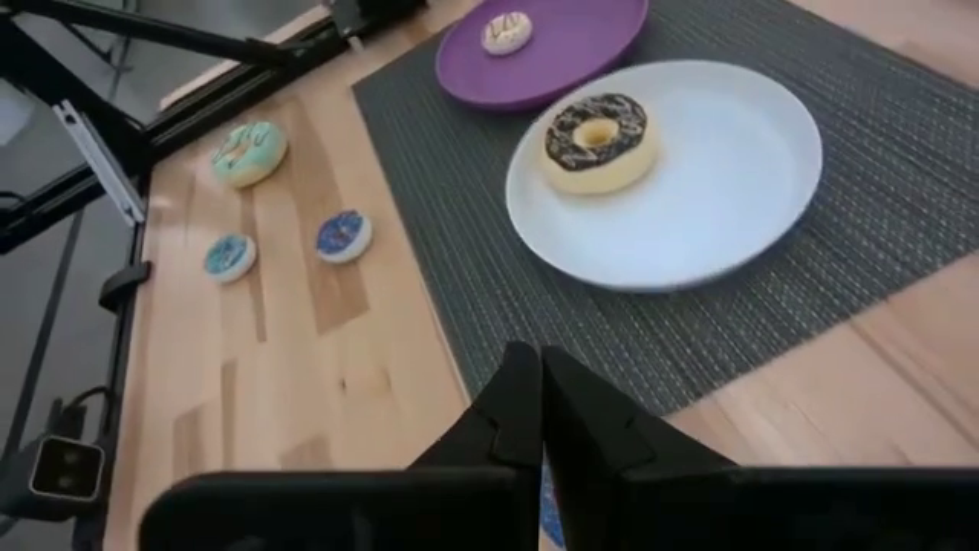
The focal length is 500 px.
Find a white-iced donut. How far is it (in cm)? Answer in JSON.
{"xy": [508, 31], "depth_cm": 47.0}
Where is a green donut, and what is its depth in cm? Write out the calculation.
Location: (250, 153)
Edges: (222, 181), (276, 127)
Span in pixels = √((276 - 222)² + (181 - 127)²) = 76 px
Physical span ≈ 7.9 cm
Distance = focal length · physical span / span in pixels = 500 · 7.9 / 76 = 52.0 cm
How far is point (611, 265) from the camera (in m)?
0.309
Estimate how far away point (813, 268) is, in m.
0.273
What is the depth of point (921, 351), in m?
0.234
